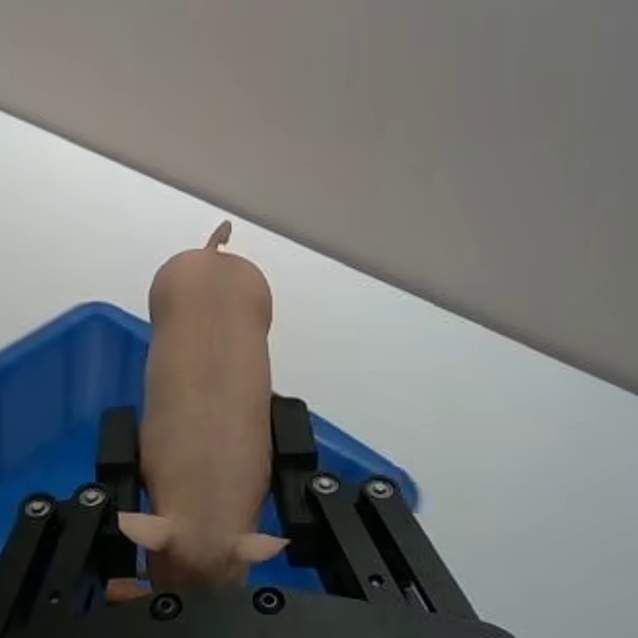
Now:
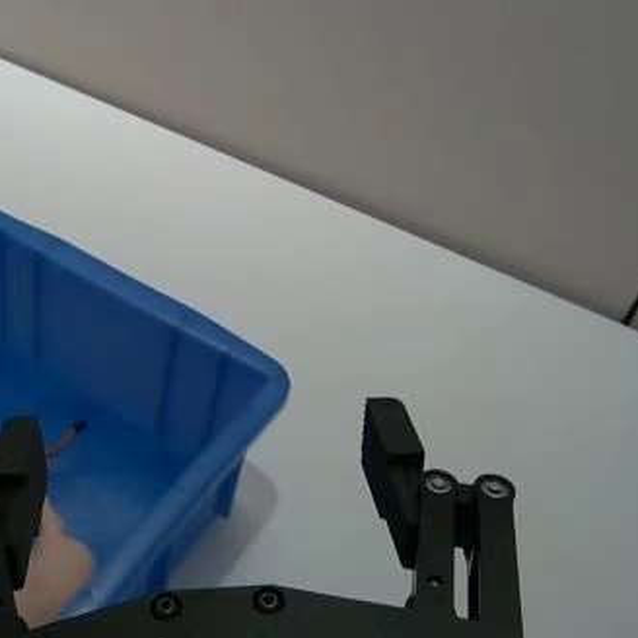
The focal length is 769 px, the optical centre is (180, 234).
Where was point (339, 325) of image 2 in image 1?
[440, 428]
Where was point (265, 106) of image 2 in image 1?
[356, 206]
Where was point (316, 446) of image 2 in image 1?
hidden
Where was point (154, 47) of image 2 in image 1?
[248, 147]
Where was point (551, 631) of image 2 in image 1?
out of view
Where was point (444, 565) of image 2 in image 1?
on the gripper
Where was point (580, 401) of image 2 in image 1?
out of view
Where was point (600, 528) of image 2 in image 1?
out of view
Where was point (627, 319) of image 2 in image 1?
out of view
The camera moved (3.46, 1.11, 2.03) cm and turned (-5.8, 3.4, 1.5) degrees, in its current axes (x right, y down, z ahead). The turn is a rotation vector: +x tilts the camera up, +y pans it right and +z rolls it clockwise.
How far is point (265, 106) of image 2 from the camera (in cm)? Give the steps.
Match in image 1: (356, 206)
Lens distortion: small
With the camera's turn undone = (356, 206) rotated by (5.8, -3.4, -1.5) degrees = (308, 124)
Shift in x = 308 - 265 = 43 px
Pixels from centre = 308 - 180 = 128 px
Depth = (focal length · move right - pixels from centre · move ahead) / shift = (769 · 3.46 - 128 · 2.03) / 43 = (2660.74 - 259.84) / 43 = 2400.9 / 43 = 55.8 cm
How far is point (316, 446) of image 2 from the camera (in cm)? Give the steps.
Match in image 1: hidden, so can't triangulate
Estimated depth ≈ 35.6 cm
